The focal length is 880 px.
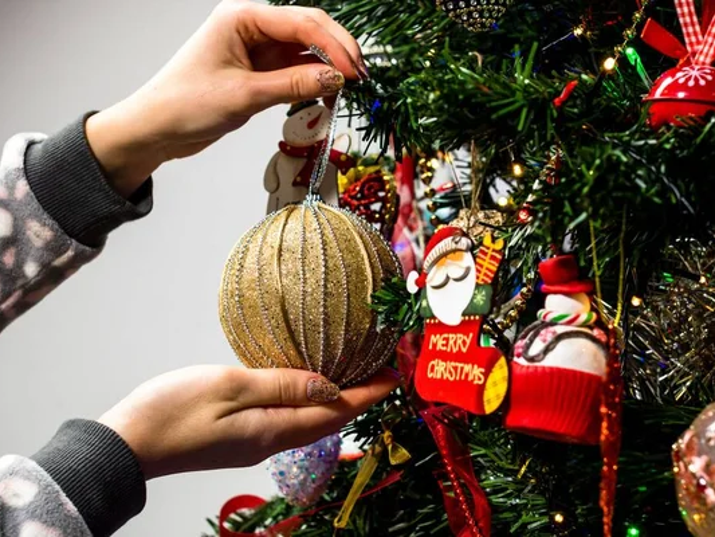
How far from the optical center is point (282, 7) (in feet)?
2.25

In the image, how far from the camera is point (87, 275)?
1520 mm

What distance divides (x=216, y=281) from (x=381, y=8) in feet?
2.64

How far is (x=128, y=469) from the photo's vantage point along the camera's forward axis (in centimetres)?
63

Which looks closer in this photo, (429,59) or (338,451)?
(429,59)

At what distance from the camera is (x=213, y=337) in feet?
4.78

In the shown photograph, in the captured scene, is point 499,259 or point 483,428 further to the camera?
point 483,428

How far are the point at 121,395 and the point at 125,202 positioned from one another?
78cm

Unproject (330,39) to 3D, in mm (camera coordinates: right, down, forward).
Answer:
(-20, -169, 651)

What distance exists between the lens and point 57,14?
59.1 inches

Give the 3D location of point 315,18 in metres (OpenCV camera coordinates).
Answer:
(-0.03, -0.19, 0.66)

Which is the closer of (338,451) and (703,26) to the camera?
(703,26)

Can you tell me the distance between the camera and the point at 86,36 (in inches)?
58.7

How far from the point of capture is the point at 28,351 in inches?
61.6

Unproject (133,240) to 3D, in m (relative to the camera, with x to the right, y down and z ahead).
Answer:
(-0.38, -0.05, 1.51)

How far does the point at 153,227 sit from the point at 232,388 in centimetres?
90

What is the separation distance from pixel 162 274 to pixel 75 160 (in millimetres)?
698

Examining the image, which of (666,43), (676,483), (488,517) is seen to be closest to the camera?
(676,483)

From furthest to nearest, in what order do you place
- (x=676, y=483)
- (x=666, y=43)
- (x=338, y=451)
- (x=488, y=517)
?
(x=338, y=451), (x=488, y=517), (x=666, y=43), (x=676, y=483)

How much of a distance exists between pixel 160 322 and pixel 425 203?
73 cm

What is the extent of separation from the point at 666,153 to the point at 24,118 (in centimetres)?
135

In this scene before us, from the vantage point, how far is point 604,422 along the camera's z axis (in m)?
0.46

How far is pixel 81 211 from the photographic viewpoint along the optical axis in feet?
2.63
